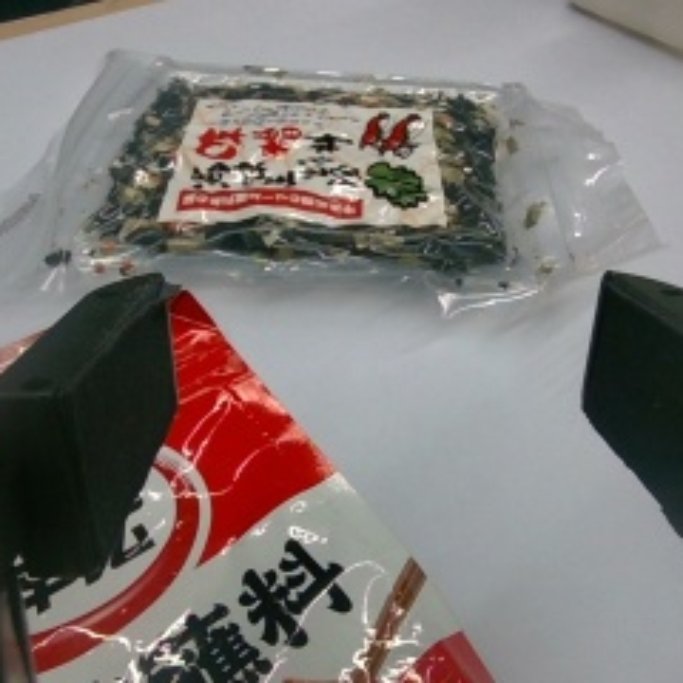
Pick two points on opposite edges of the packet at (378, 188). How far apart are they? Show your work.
Actual size: about 27.4 cm
Edges: (34, 167), (639, 205)
Size in the image = sqrt((639 - 34)^2 + (205 - 167)^2) = 606 px
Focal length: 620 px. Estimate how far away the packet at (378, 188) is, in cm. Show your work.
Depth = focal length * actual size / size in the image = 620 * 27.4 / 606 = 28.0 cm
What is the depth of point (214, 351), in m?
0.223
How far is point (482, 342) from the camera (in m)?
0.234
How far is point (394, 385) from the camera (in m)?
0.220
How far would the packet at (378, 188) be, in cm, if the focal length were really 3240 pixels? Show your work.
Depth = focal length * actual size / size in the image = 3240 * 27.4 / 606 = 146.5 cm
